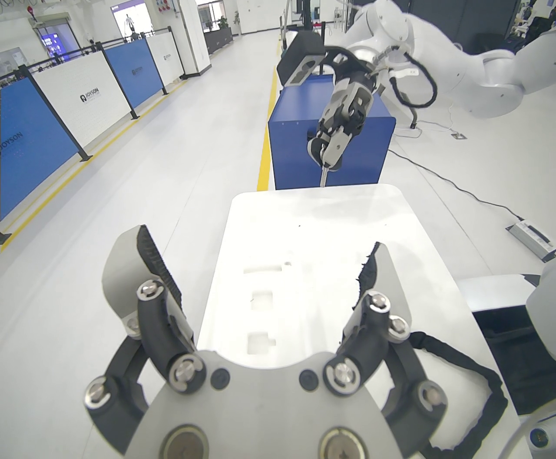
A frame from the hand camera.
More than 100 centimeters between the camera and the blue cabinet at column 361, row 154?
No.

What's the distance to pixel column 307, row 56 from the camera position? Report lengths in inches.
9.3 inches.

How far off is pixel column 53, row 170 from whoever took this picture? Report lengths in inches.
92.8 inches.

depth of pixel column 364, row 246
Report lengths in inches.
22.7 inches.

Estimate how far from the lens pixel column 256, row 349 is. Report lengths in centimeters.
40.6 centimeters.

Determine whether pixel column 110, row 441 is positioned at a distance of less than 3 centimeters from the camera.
No.

